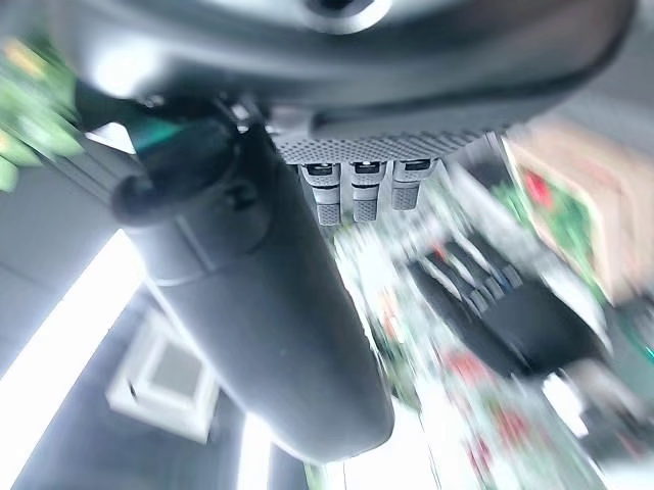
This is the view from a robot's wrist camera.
1. The point at <222, 259> and the point at <307, 388>: which of them is farther from the lens?
the point at <307, 388>
2. How far apart, point to point, are the point at <222, 259> and the point at <480, 111>? Don't use digits.
two inches
3. Find the distance between the point at <480, 111> and the camera. Don't use digits.
two inches
4. What is the distance between the point at <307, 388> and the point at <493, 43>, measured point to point? Don't use digits.
three inches
5. Estimate, in the real 3D scene, the distance from the point at <486, 35> to the point at <348, 360>. Don't use digits.
three inches
